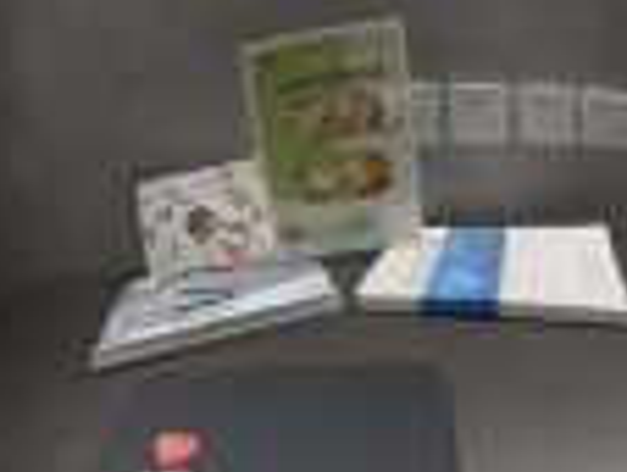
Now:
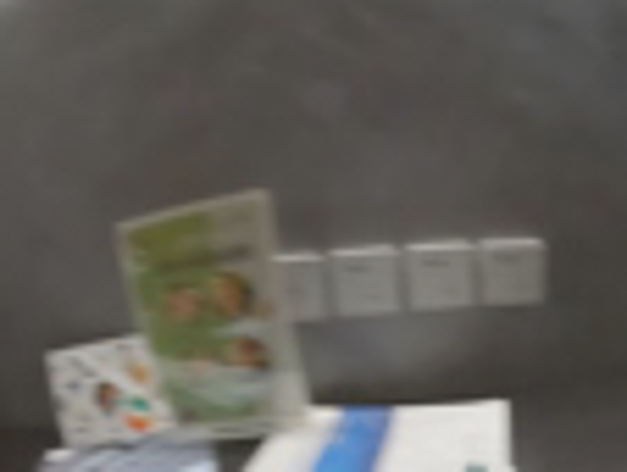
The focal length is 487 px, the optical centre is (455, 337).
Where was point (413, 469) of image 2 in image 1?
[534, 269]
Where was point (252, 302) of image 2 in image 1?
[380, 118]
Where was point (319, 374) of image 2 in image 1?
[430, 196]
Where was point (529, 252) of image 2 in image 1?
[624, 105]
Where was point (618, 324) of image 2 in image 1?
out of view
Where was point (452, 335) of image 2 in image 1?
[552, 172]
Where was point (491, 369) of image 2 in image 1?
[585, 204]
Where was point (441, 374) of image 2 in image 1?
[539, 208]
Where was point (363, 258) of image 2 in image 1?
[478, 93]
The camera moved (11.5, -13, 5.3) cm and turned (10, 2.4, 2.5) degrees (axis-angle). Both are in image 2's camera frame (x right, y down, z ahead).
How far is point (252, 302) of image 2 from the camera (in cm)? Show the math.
Match in image 1: (380, 118)
Lens distortion: too large to triangulate
Estimated depth ≈ 55.6 cm
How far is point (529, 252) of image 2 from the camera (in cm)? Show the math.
Match in image 1: (624, 105)
Lens distortion: too large to triangulate
Estimated depth ≈ 67.2 cm
